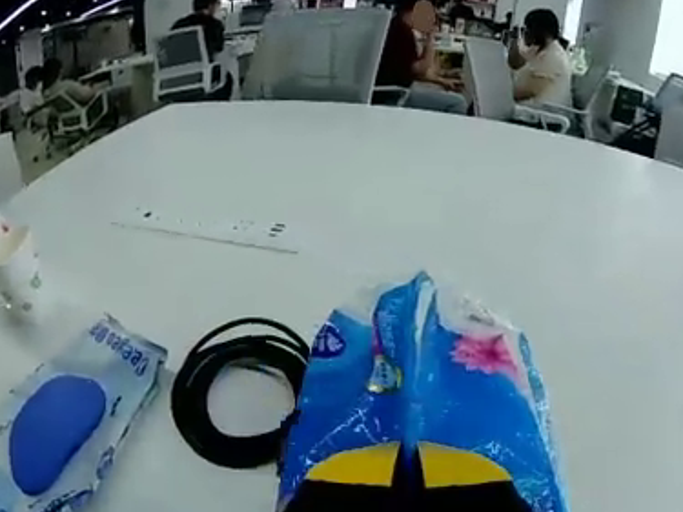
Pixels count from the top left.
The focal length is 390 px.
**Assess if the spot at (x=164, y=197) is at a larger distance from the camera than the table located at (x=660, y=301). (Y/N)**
Y.

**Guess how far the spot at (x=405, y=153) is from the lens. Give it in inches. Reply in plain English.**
The spot at (x=405, y=153) sits 24.4 inches from the camera.

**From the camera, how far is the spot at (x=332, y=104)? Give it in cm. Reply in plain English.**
The spot at (x=332, y=104) appears at a camera distance of 90.8 centimeters.

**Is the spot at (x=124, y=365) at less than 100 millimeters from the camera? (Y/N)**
N.

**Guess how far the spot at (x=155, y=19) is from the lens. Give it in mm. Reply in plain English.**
In this image, the depth of the spot at (x=155, y=19) is roughly 4295 millimeters.

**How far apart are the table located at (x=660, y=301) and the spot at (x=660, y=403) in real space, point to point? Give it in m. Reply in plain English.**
As the crow flies, the table located at (x=660, y=301) to the spot at (x=660, y=403) is 0.149 meters.

